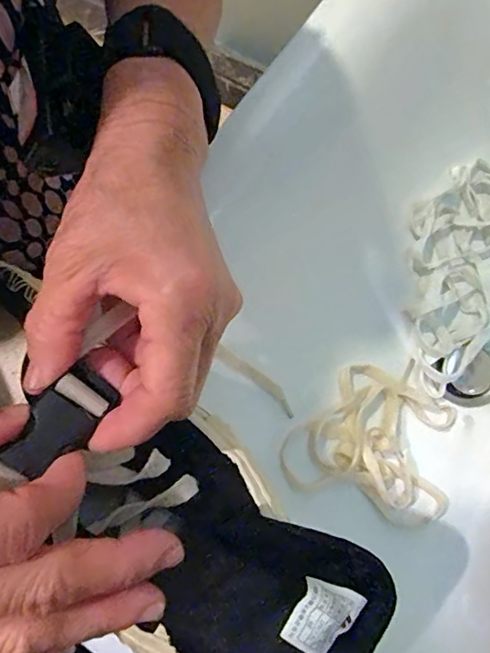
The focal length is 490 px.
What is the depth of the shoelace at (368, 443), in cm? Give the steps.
Edges: (292, 430), (449, 429)
True span ~ 11.2 cm
Span in the image = sqrt((449 - 292)**2 + (430 - 429)**2) = 157 px
Distance = focal length * true span / span in the image = 490 * 11.2 / 157 = 35.0 cm
